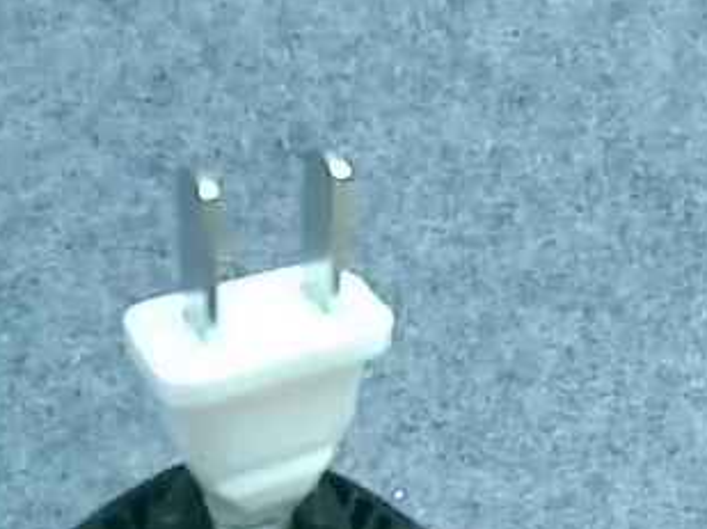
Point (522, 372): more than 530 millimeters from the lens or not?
Nope
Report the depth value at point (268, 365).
About 102 millimeters
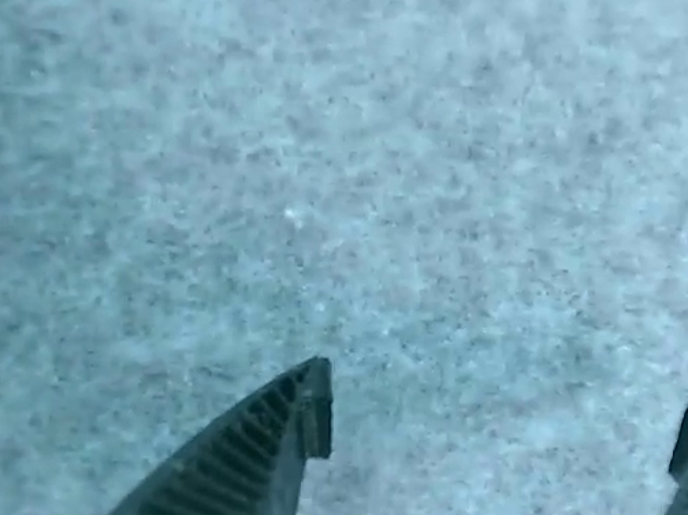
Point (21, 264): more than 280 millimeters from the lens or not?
Nope
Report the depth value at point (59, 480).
About 127 millimeters
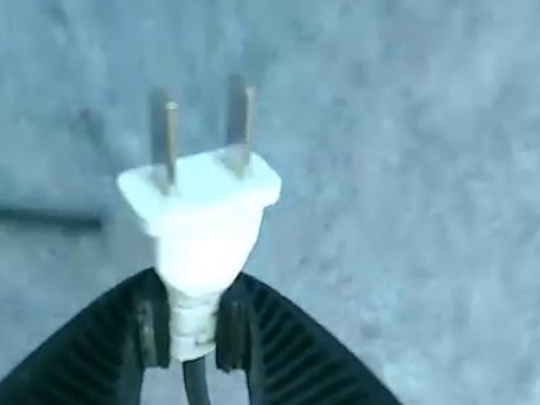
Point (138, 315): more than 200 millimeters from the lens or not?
Nope
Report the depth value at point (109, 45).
About 123 millimeters
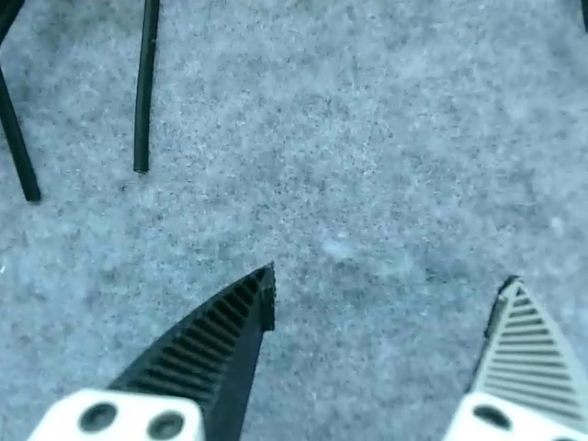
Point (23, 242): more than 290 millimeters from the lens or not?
Nope
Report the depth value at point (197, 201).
About 139 millimeters
